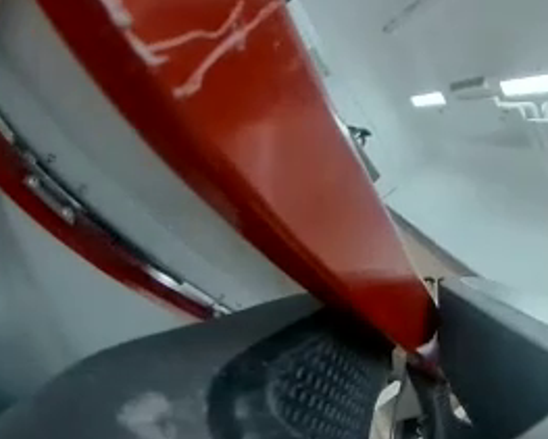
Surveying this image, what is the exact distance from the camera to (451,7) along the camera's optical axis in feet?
9.979

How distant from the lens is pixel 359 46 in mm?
5345

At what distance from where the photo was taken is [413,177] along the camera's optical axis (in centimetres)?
553.5

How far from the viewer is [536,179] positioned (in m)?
3.100

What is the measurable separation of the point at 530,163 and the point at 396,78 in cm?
321.4

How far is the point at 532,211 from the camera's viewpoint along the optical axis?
9.358ft

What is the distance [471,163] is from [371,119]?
6.826 feet

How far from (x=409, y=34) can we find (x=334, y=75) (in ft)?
5.323

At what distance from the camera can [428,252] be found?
3834 mm

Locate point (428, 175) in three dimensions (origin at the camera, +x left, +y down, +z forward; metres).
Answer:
(-2.690, -0.698, 5.180)

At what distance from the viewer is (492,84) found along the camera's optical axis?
258.5 centimetres

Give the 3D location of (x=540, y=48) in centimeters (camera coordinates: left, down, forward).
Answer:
(-267.3, -169.9, 212.5)

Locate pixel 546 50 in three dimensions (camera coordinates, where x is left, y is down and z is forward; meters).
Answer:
(-2.703, -1.650, 2.069)

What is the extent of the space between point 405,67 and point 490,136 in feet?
8.349

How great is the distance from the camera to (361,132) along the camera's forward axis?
1931 mm

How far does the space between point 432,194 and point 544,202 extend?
6.555ft

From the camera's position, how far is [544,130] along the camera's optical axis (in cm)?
219.6
